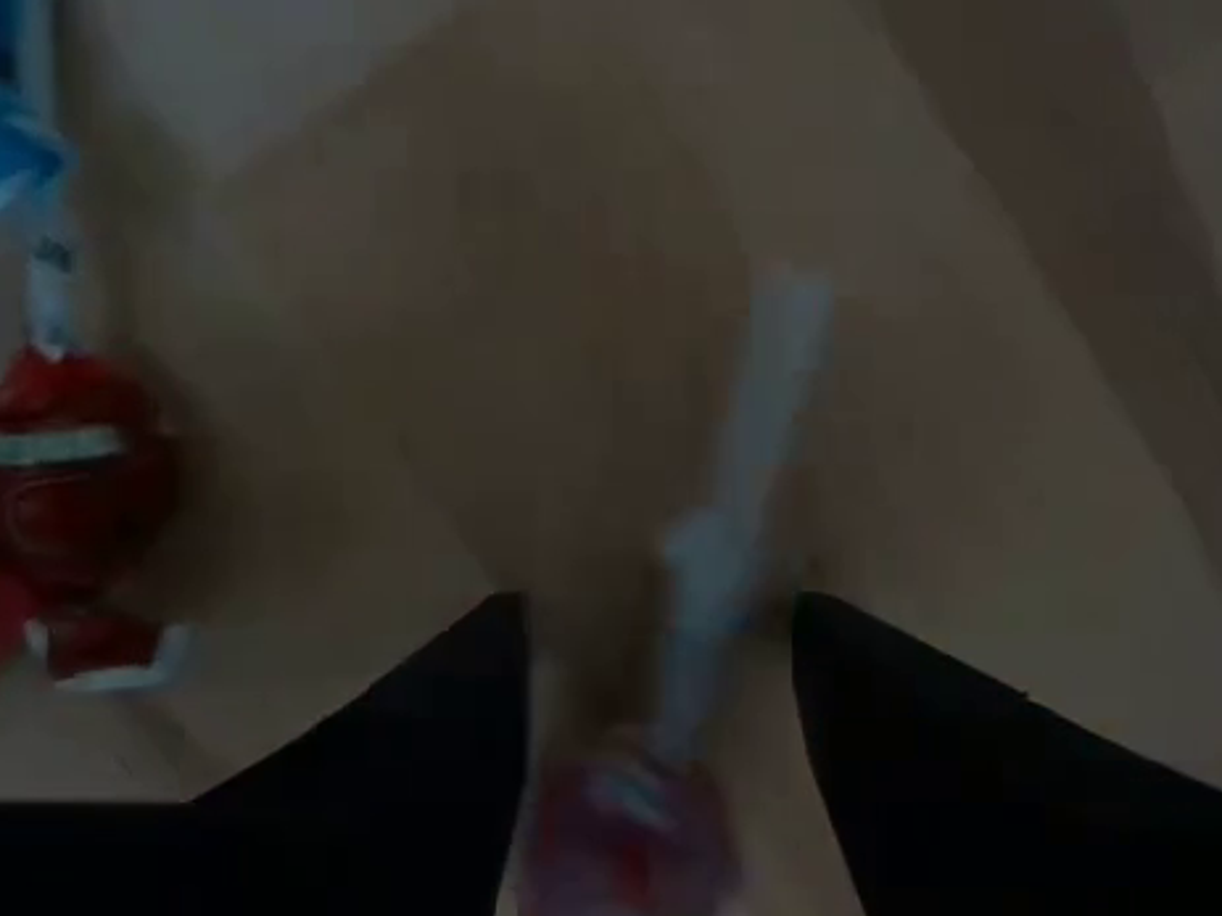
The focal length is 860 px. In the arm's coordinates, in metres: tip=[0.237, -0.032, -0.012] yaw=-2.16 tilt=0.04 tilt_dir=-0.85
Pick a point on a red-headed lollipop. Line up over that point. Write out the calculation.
Red-headed lollipop: pixel (621, 846)
Going straight down, the gripper lands at: (669, 620)
Gap right in the image ~ -0.007 m
Gap up in the image ~ -0.026 m
Image right, in the arm's axes = (cos(yaw), sin(yaw)) = (cos(-2.16), sin(-2.16)) = (-0.556, -0.831)
Image up, in the arm's axes = (-sin(yaw), cos(yaw)) = (0.831, -0.556)
Move = gap right * image right + gap up * image up = -0.007 * (-0.556, -0.831) + (-0.026) * (0.831, -0.556) = (-0.018, 0.020) m
Target = tip + move = (0.237, -0.032) + (-0.018, 0.020) = (0.219, -0.012) m
Length of the move = sqrt((-0.018)**2 + 0.020**2) = 0.027 m
Lined up before the move (within 0.02 m)? 0.027 >= 0.02, so no
